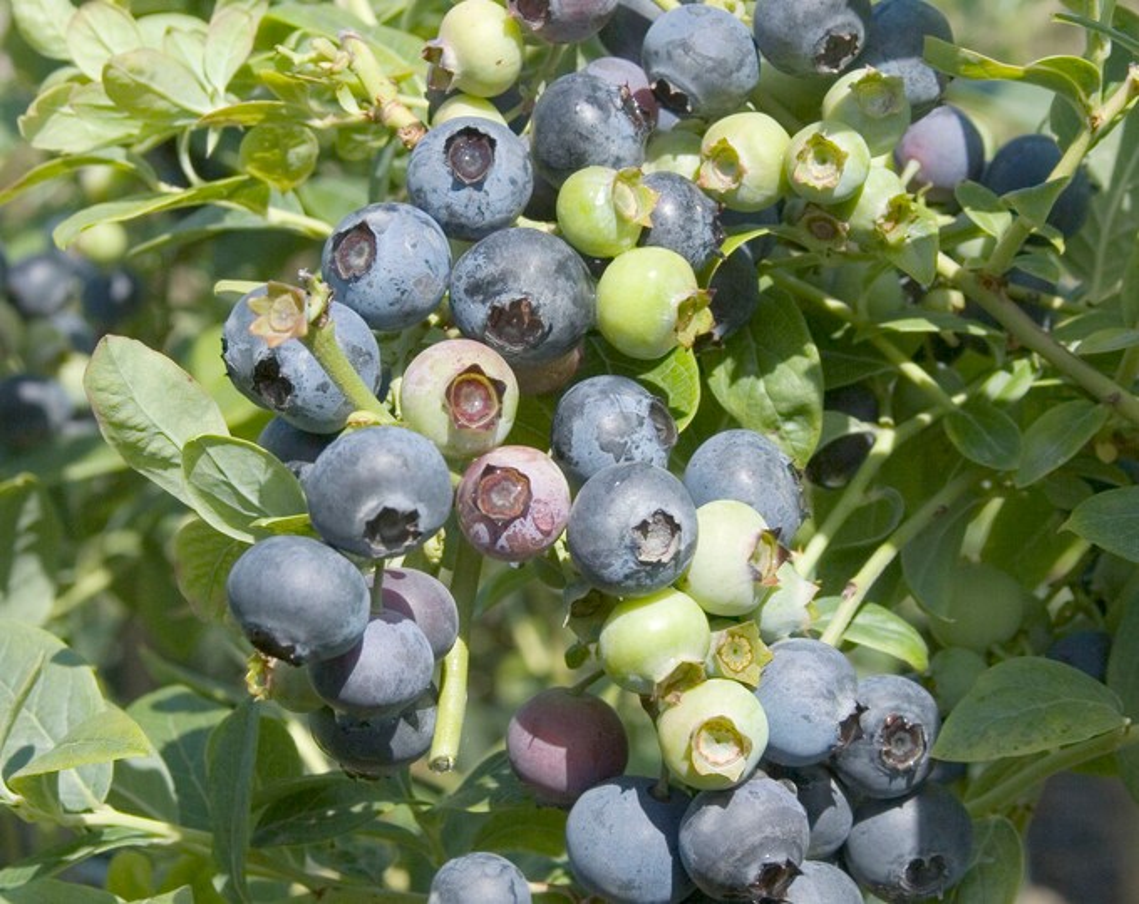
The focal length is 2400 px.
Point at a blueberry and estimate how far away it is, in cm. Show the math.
Position in the image: (297, 369)
Edge pixels: (221, 352), (376, 384)
Span in the image = sqrt((376 - 221)^2 + (384 - 352)^2) = 158 px
True span: about 1.6 cm
Distance = focal length * true span / span in the image = 2400 * 1.6 / 158 = 24.3 cm
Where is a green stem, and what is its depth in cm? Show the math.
Position in the image: (456, 658)
Edge pixels: (444, 770), (466, 539)
Span in the image = sqrt((466 - 444)^2 + (770 - 539)^2) = 232 px
True span: about 2.5 cm
Distance = focal length * true span / span in the image = 2400 * 2.5 / 232 = 25.9 cm
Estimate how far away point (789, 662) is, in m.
0.253
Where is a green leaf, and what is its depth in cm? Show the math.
Position in the image: (156, 205)
Edge pixels: (52, 233), (262, 186)
Span in the image = sqrt((262 - 52)^2 + (233 - 186)^2) = 215 px
True span: about 2.8 cm
Distance = focal length * true span / span in the image = 2400 * 2.8 / 215 = 31.3 cm
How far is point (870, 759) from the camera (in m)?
0.259
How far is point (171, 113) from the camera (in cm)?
31.0
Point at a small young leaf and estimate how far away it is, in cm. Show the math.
Position in the image: (1027, 712)
Edge pixels: (938, 735), (1114, 693)
Span in the image = sqrt((1114 - 938)^2 + (735 - 693)^2) = 181 px
True span: about 2.0 cm
Distance = focal length * true span / span in the image = 2400 * 2.0 / 181 = 26.5 cm
